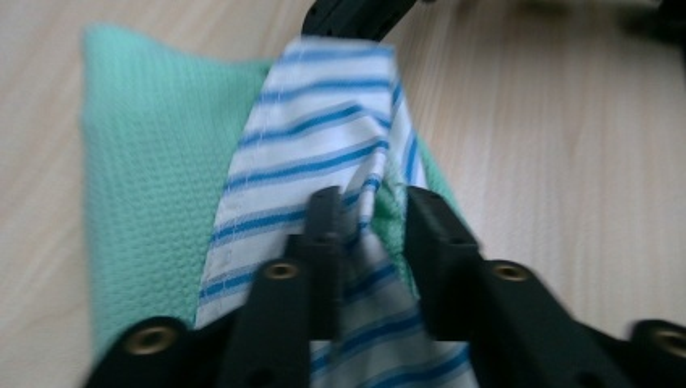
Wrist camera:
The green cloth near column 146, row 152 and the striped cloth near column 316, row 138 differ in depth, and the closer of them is the striped cloth.
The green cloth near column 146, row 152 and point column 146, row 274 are 5 centimeters apart.
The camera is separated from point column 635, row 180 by 17 centimeters.
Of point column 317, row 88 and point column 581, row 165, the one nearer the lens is point column 317, row 88.
